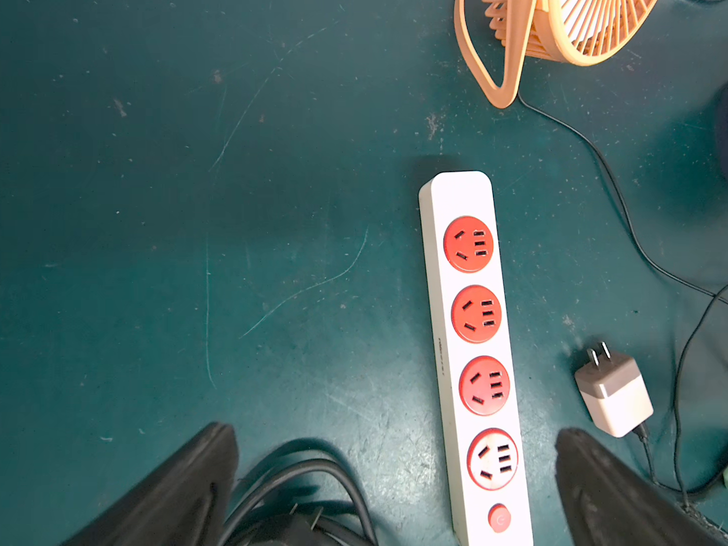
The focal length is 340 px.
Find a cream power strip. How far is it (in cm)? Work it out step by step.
Position in the image: (459, 233)
Edge pixels: (437, 373), (512, 365)
Size in pixels = √((512 - 437)² + (373 - 365)²) = 75 px
Real size ≈ 5.1 cm
Distance = focal length · real size / size in pixels = 340 · 5.1 / 75 = 23.1 cm
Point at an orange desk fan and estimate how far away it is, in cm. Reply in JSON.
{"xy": [573, 23], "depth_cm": 21.1}
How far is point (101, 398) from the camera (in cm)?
19.9
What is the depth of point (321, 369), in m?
0.227
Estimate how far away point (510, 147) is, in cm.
27.1
